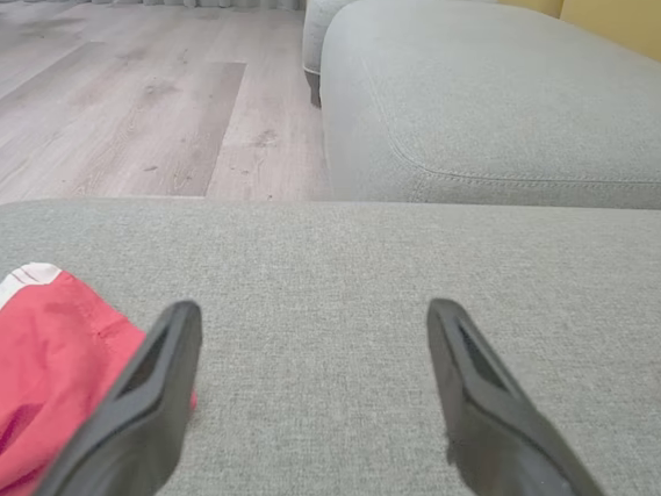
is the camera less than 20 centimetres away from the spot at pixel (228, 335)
no

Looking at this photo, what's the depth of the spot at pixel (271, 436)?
roughly 21.1 centimetres

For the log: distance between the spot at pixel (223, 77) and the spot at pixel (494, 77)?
roughly 151.1 centimetres

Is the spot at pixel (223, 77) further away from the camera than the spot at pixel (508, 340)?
yes

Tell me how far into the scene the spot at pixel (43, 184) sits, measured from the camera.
roughly 125.4 centimetres

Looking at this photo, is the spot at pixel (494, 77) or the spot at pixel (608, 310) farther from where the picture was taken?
the spot at pixel (494, 77)

